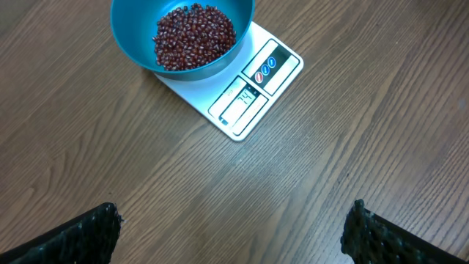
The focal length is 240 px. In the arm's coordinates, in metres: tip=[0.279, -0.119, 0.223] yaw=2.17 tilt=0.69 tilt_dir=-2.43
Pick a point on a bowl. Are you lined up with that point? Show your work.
Bowl: at (125, 33)
Going straight down, the gripper lands at: (249, 196)
Gap right in the image ≈ -0.145 m
Gap up in the image ≈ 0.191 m
Image right, in the arm's axes = (cos(yaw), sin(yaw)) = (cos(2.17), sin(2.17)) = (-0.564, 0.826)
Image up, in the arm's axes = (-sin(yaw), cos(yaw)) = (-0.826, -0.564)
Move = gap right × image right + gap up × image up = -0.145 × (-0.564, 0.826) + 0.191 × (-0.826, -0.564) = (-0.076, -0.227) m
New position = tip + move = (0.279, -0.119) + (-0.076, -0.227) = (0.203, -0.346) m
Length of the move = √((-0.076)² + (-0.227)²) = 0.239 m
Lined up (within 0.02 m)? 0.239 ≥ 0.02, so no
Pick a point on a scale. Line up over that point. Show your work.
Scale: at (252, 95)
Going straight down, the gripper lands at: (249, 196)
Gap right in the image ≈ 0.005 m
Gap up in the image ≈ 0.136 m
Image right, in the arm's axes = (cos(yaw), sin(yaw)) = (cos(2.17), sin(2.17)) = (-0.564, 0.826)
Image up, in the arm's axes = (-sin(yaw), cos(yaw)) = (-0.826, -0.564)
Move = gap right × image right + gap up × image up = 0.005 × (-0.564, 0.826) + 0.136 × (-0.826, -0.564) = (-0.115, -0.073) m
New position = tip + move = (0.279, -0.119) + (-0.115, -0.073) = (0.164, -0.192) m
Length of the move = √((-0.115)² + (-0.073)²) = 0.136 m
Lined up already (within 0.02 m)? 0.136 ≥ 0.02, so no
